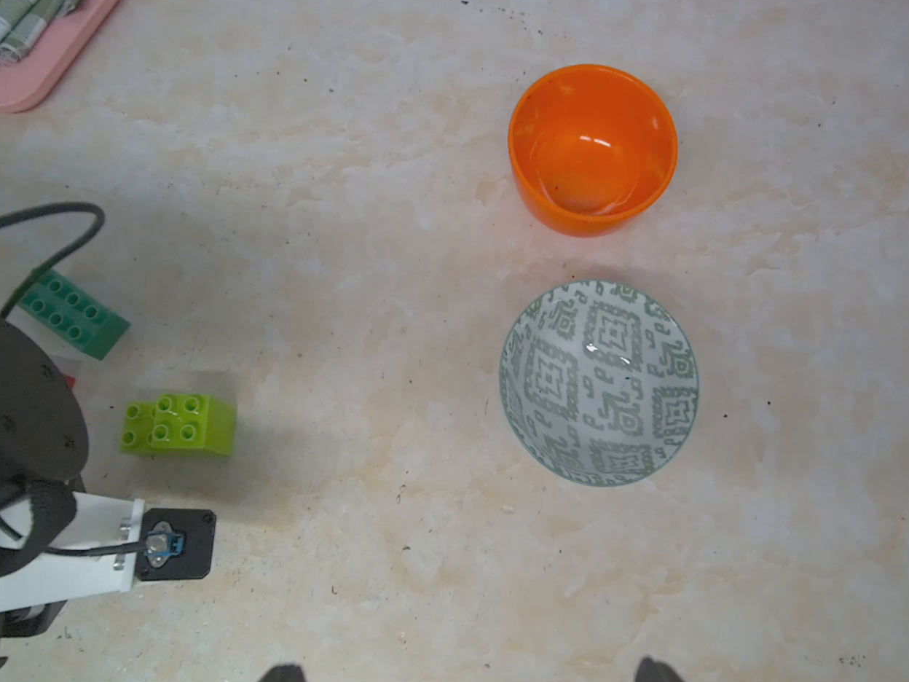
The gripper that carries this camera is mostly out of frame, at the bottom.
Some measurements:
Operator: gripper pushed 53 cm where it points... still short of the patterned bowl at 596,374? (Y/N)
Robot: N.
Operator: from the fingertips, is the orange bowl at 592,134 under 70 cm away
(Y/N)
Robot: Y.
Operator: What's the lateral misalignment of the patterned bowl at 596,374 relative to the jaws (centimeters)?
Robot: 7.7 to the right
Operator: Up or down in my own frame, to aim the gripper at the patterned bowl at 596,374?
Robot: down
